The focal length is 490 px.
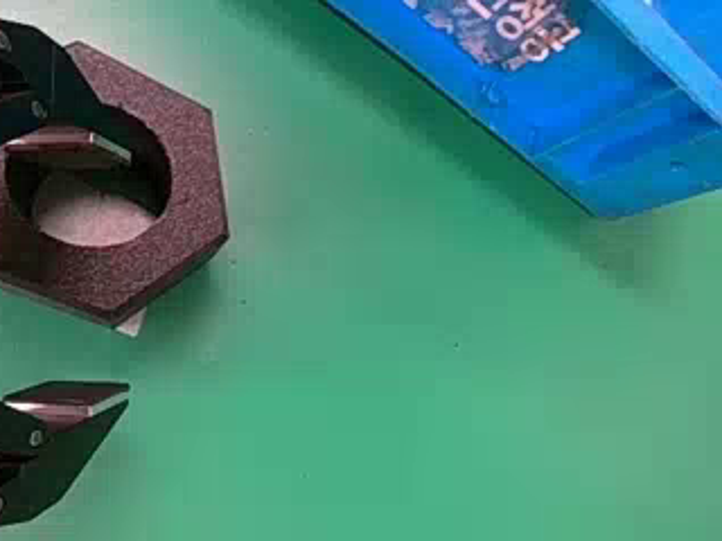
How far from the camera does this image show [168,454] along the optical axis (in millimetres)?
200

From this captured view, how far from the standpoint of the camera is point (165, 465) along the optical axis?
199 mm

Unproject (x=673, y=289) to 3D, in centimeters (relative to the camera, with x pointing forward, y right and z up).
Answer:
(36.5, 22.8, -1.4)

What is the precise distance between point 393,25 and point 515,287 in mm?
166

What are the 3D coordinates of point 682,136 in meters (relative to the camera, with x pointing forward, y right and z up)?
(0.252, 0.162, 0.068)

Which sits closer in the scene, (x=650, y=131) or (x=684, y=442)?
(x=650, y=131)

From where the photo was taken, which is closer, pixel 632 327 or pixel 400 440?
pixel 400 440

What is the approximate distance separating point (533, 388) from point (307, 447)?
144mm

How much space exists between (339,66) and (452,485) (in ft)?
0.773

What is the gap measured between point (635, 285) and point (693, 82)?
6.29 inches

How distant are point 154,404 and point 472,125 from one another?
0.239 m

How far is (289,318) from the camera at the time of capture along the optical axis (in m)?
0.234

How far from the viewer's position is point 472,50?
0.884ft

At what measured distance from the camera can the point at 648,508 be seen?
31.9 centimetres

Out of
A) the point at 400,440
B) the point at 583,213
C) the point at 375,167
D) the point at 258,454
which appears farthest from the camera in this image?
the point at 583,213

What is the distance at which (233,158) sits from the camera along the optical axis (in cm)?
23.5

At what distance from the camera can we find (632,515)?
1.022ft

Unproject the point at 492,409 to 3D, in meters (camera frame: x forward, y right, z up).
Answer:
(0.278, 0.074, -0.079)

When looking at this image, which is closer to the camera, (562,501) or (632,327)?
(562,501)

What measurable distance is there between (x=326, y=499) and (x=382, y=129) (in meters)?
0.196

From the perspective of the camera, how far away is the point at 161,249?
16.3 centimetres

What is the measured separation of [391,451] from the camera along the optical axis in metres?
0.246

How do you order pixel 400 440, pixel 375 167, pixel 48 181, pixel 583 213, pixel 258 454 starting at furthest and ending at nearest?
pixel 583 213 → pixel 375 167 → pixel 400 440 → pixel 258 454 → pixel 48 181
